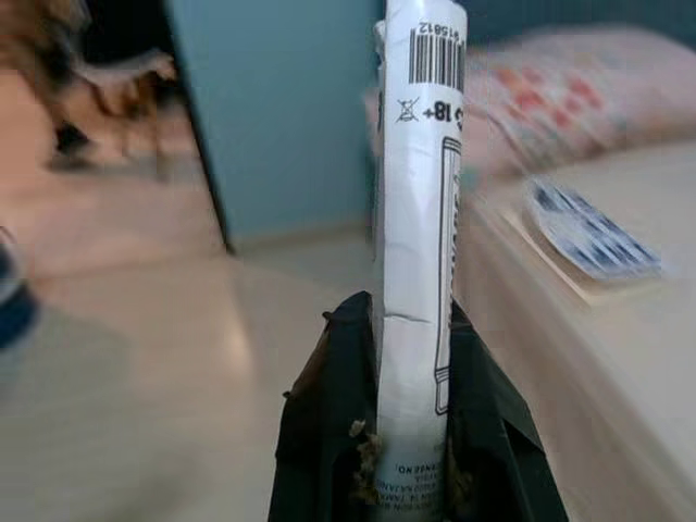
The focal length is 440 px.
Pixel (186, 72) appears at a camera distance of 0.946m.
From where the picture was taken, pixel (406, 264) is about 0.066m away.
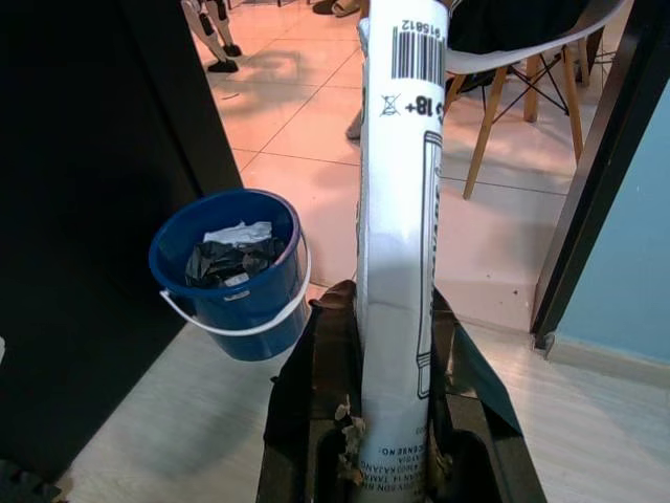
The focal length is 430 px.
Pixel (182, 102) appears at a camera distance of 0.875m.
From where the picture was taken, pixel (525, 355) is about 0.867m away.
